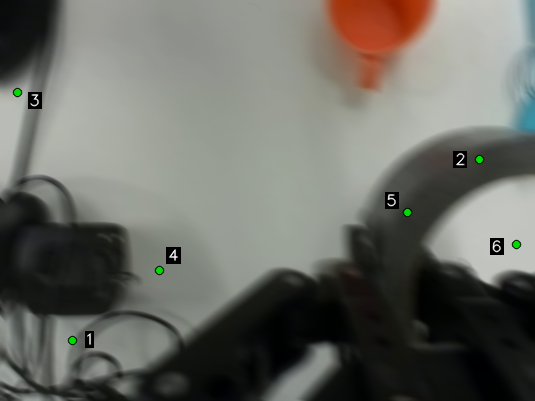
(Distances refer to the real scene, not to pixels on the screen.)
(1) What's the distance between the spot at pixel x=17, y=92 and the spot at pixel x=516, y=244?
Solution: 14.3 inches.
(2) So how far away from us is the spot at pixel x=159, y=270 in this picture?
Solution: 12.5 inches.
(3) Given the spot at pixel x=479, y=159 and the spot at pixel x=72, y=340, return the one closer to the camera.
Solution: The spot at pixel x=479, y=159.
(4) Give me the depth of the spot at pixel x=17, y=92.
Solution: 12.0 inches.
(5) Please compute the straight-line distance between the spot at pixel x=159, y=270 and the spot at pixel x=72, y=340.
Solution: 3.9 inches.
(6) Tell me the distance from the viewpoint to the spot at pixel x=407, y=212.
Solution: 4.7 inches.
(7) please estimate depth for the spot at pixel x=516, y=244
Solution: 10.5 inches.
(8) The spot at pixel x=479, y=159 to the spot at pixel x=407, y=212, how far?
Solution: 1.0 inches.
